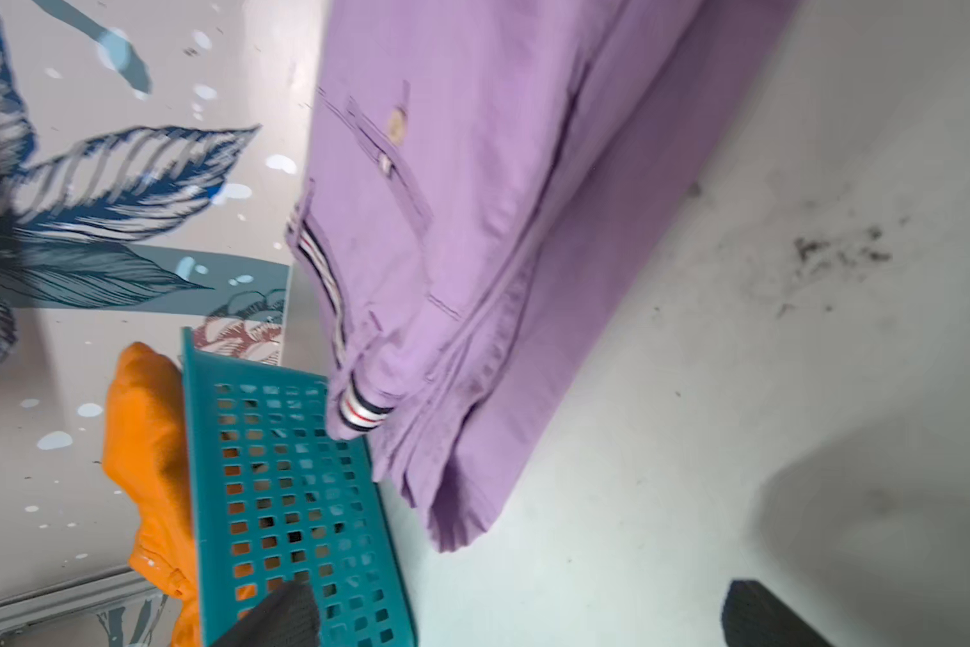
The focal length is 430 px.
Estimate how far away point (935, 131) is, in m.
0.080
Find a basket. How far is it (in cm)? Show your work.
Location: (290, 521)
Edges: (197, 540), (385, 524)
Apparent size = √((385 - 197)² + (540 - 524)²) = 189 px
Real size ≈ 10.0 cm
Depth = focal length × real size / apparent size = 430 × 10.0 / 189 = 22.8 cm
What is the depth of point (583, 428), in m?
0.149
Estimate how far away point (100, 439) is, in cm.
57.8
